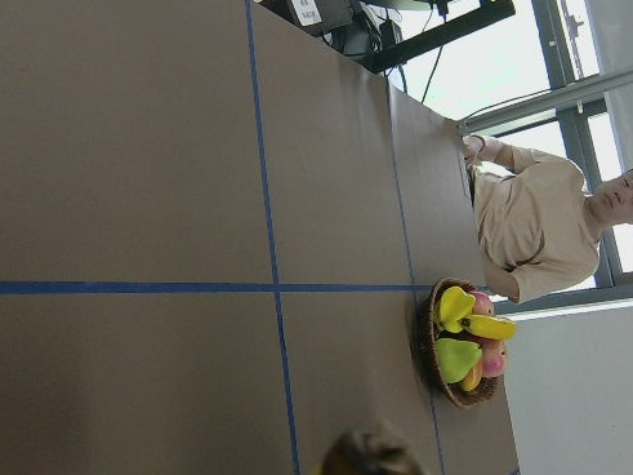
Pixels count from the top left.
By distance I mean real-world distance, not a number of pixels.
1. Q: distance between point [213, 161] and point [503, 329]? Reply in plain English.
The vector from point [213, 161] to point [503, 329] has a length of 667 millimetres.
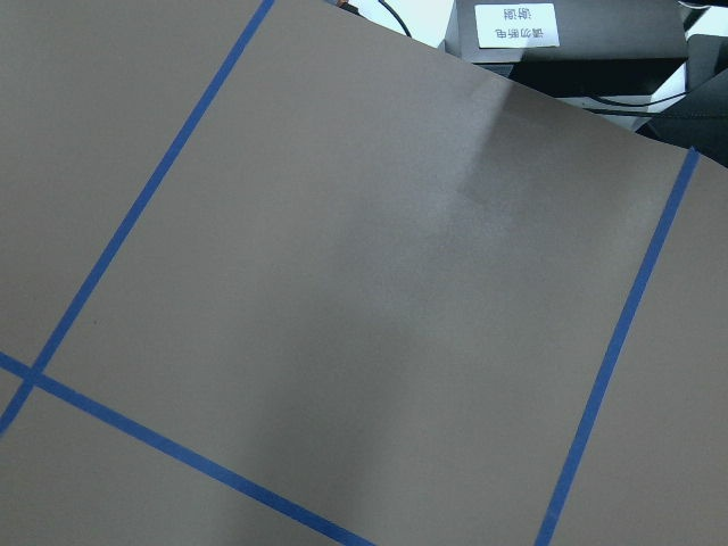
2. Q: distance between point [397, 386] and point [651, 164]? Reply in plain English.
The vector from point [397, 386] to point [651, 164] has a length of 290 millimetres.
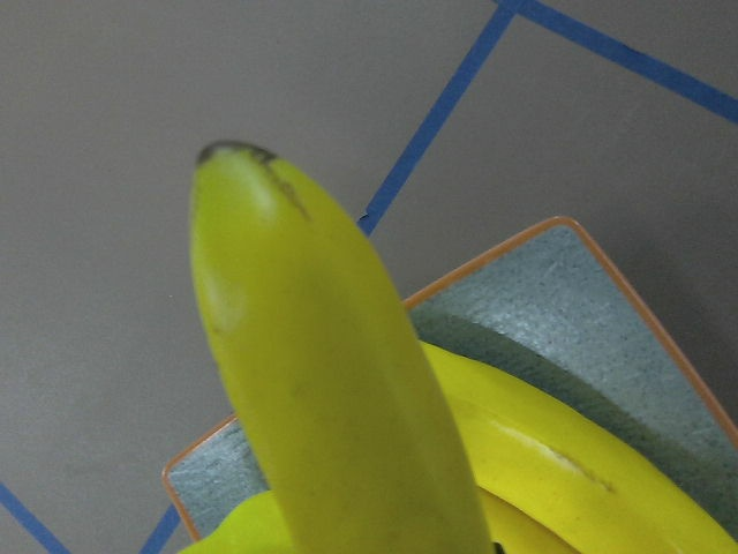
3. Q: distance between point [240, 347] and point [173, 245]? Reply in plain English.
The vector from point [240, 347] to point [173, 245] has a length of 221 millimetres.
